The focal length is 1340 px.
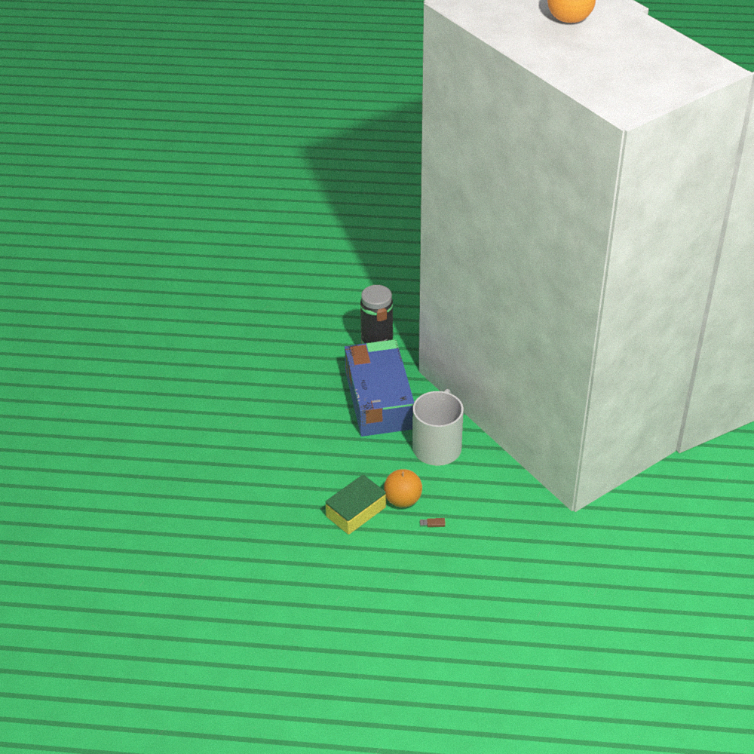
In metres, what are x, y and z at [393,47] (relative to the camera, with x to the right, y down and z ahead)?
(0.041, -0.835, 3.405)

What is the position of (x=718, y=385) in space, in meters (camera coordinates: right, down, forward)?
(0.583, 0.015, 2.298)

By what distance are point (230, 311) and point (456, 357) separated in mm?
523

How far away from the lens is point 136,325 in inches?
104.12

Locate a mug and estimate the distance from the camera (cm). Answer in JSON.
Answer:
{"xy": [437, 437], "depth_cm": 231.6}

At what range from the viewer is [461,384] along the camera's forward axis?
7.947 feet

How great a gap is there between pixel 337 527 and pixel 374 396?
263mm

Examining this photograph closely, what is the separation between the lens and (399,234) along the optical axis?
9.337ft

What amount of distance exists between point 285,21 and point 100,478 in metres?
1.61

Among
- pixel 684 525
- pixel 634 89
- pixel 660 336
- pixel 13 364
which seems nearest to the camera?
pixel 634 89

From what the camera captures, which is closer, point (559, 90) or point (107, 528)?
point (559, 90)

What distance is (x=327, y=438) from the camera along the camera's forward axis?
7.925ft

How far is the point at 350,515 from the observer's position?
2232 millimetres

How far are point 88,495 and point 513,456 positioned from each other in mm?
744

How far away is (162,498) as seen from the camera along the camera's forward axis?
7.600 ft

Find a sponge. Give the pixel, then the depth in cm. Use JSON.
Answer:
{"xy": [355, 504], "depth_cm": 224.9}

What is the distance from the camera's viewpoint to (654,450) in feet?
7.65

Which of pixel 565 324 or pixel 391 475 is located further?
pixel 391 475

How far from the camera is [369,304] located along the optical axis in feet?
8.07
